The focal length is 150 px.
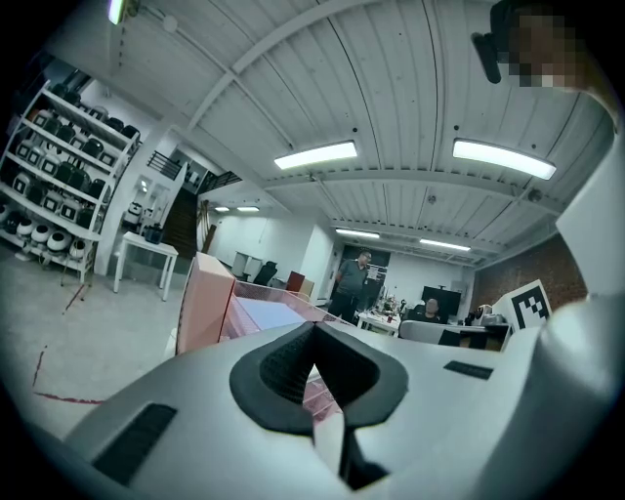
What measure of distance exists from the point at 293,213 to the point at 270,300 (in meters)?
3.97

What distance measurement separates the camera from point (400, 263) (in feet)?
14.53

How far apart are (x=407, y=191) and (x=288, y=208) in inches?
125.23

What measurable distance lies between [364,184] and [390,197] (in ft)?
1.94

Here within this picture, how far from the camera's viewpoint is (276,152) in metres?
2.28

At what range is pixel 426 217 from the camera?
8.687 ft

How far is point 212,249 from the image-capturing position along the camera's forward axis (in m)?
5.48

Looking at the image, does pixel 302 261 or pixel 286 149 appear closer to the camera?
pixel 286 149

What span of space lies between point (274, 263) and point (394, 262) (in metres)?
3.76

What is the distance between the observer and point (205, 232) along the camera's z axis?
4.22 metres

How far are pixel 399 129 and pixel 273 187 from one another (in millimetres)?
2624

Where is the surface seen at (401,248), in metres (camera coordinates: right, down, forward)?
(2.931, -0.038, 4.423)

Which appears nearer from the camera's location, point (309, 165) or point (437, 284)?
point (309, 165)

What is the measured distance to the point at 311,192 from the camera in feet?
10.87

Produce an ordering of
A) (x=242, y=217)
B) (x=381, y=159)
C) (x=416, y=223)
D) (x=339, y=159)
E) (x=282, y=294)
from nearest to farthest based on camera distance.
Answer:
(x=282, y=294), (x=381, y=159), (x=339, y=159), (x=416, y=223), (x=242, y=217)

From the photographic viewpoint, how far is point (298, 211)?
419.2cm

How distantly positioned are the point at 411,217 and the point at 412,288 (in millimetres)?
2510

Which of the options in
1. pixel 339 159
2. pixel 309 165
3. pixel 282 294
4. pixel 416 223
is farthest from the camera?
pixel 416 223

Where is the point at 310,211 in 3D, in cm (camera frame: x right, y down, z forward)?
(-7.3, -106.9, 402.7)

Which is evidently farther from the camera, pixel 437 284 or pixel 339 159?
pixel 437 284

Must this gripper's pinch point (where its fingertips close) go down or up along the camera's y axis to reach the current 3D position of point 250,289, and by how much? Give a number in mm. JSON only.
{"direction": "down", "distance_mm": 78}

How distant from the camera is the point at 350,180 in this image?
7.234 ft

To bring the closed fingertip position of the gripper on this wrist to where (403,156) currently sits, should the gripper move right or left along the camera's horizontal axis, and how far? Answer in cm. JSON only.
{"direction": "right", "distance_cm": 120.9}

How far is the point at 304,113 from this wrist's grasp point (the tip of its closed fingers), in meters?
2.19

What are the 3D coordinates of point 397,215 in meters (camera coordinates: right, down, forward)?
(1.934, -0.782, 3.034)

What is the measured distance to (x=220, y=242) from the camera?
5372 millimetres

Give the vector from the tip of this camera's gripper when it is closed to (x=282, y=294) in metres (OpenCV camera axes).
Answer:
(-0.118, 0.111, 0.413)
